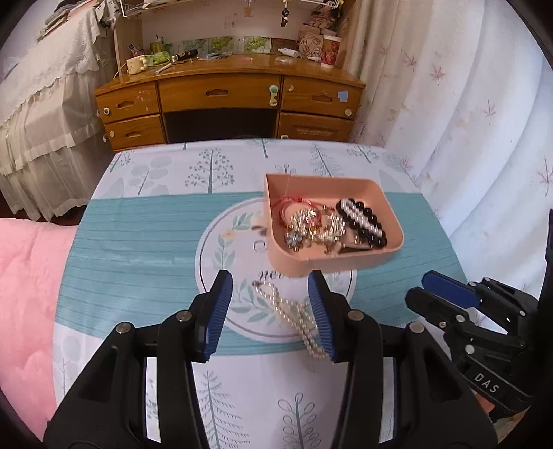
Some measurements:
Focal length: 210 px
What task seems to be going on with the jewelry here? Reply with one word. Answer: Sorting
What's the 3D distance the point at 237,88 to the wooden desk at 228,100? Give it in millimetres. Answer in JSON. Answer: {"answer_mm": 63}
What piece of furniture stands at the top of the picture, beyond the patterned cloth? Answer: It is a wooden desk with drawers.
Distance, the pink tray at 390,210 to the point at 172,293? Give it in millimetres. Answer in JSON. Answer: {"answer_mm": 308}
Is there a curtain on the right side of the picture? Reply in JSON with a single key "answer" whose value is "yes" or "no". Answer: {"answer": "yes"}
